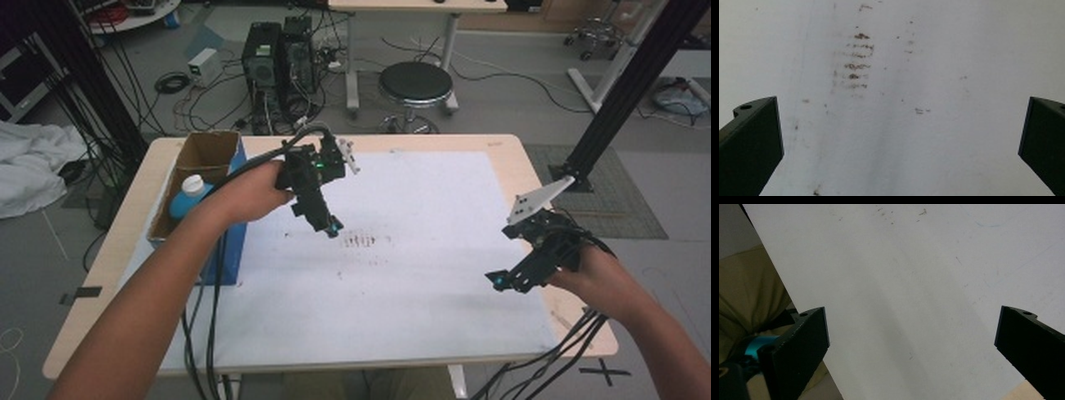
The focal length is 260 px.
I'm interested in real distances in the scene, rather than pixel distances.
the spot at pixel <763, 28> ↔ the spot at pixel <786, 104> distance - 0.093 metres
the spot at pixel <946, 75> observed depth - 0.284 metres
the spot at pixel <786, 104> z distance from camera - 0.290 metres
direct distance the brown smudges @ <855, 59>–the spot at pixel <869, 110> - 0.058 metres
